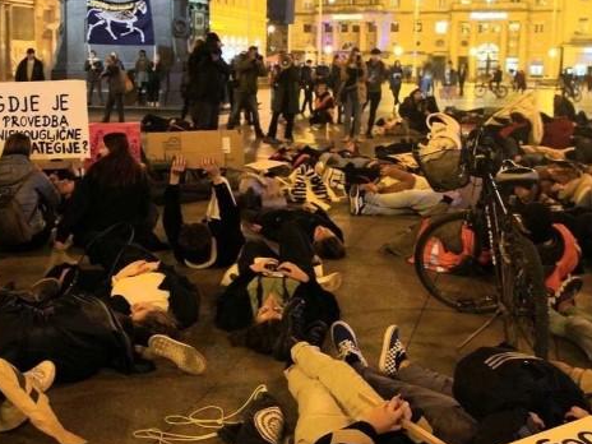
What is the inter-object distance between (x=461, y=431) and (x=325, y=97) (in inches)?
666

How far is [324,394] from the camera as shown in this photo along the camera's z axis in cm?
435

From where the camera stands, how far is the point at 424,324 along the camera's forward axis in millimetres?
6596

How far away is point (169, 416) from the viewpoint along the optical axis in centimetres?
480

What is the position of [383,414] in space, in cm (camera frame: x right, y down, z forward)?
(35, 77, 376)

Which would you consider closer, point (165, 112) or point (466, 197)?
point (466, 197)

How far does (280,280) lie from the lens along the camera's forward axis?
20.1ft

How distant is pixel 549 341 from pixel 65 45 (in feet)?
63.7

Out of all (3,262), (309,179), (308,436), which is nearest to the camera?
(308,436)

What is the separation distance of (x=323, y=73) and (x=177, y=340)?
23.9 meters

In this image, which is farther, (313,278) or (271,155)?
(271,155)

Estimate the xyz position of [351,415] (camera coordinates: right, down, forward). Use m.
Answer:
(0.25, 0.87, 4.20)

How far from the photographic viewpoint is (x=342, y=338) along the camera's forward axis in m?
5.15

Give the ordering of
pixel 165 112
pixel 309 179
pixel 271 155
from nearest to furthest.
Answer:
pixel 309 179 < pixel 271 155 < pixel 165 112

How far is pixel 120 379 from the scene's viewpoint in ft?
17.4

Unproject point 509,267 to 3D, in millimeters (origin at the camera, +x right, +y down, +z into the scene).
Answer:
(1346, 284, 5990)

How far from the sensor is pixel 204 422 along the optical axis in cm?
474

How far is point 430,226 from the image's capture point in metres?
7.17

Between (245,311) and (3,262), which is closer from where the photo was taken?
(245,311)

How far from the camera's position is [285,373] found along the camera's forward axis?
4971mm

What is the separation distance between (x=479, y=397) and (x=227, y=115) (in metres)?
20.6

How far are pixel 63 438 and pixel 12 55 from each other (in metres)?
50.0

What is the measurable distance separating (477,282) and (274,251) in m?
1.69
